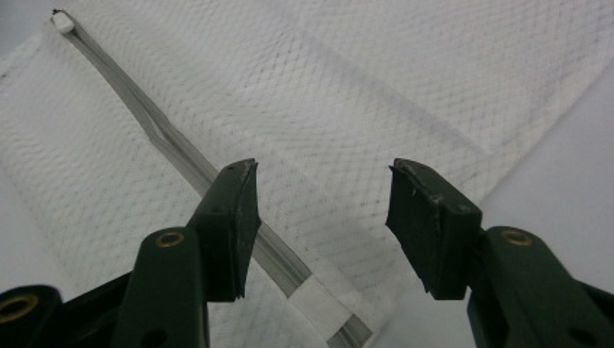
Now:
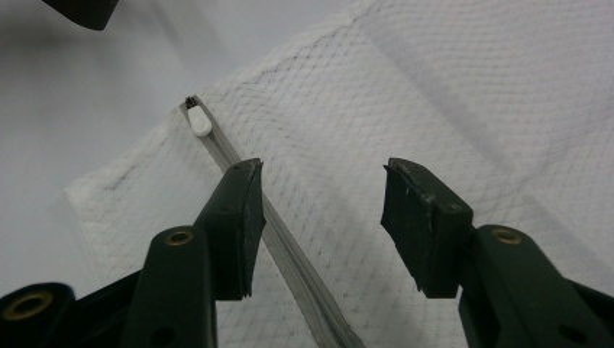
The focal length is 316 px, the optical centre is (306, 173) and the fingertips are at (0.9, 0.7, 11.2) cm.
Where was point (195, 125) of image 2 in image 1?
[59, 24]
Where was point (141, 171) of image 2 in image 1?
[20, 71]
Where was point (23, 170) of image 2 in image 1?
out of view
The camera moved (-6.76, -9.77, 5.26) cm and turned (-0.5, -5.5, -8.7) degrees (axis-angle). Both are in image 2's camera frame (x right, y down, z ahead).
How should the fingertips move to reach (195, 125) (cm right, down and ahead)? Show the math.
Match in image 1: (59, 24)
Lens distortion: small
With the camera's turn undone = (59, 24) rotated by (0.5, 5.5, 8.7) degrees = (127, -1)
Shift in y = -1 - 125 = -126 px
Pixels from centre = -1 - 173 = -174 px
Depth = (focal length * move down - pixels from centre * move ahead) / shift = (316 * (-9.77) - (-174) * 5.26) / (-126) = (-3087.32 - (-915.24)) / (-126) = -2172.08 / (-126) = 17.2 cm
Right of the camera = (x - centre x) * depth / focal length = (195 - 306) * 17.2 / 316 = -6.0 cm
Down from the camera = (y - centre y) * depth / focal length = (125 - 173) * 17.2 / 316 = -2.6 cm
Offset = (right, down, depth) - fingertips = (-6.0, -2.6, 17.2) - (0.9, 0.7, 11.2) = (-6.9, -3.3, 6.0) cm
Between the fingers? no
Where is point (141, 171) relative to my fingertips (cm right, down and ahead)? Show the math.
Match in image 1: (20, 71)
Lens distortion: small
With the camera's turn undone = (20, 71) rotated by (0.5, 5.5, 8.7) degrees = (87, 39)
Shift in y = 39 - 171 = -132 px
Pixels from centre = 39 - 173 = -134 px
Depth = (focal length * move down - pixels from centre * move ahead) / shift = (316 * (-9.77) - (-134) * 5.26) / (-132) = (-3087.32 - (-704.84)) / (-132) = -2382.48 / (-132) = 18.0 cm
Right of the camera = (x - centre x) * depth / focal length = (141 - 306) * 18.0 / 316 = -9.4 cm
Down from the camera = (y - centre y) * depth / focal length = (171 - 173) * 18.0 / 316 = -0.1 cm
Offset = (right, down, depth) - fingertips = (-9.4, -0.1, 18.0) - (0.9, 0.7, 11.2) = (-10.3, -0.8, 6.8) cm
Between the fingers? no
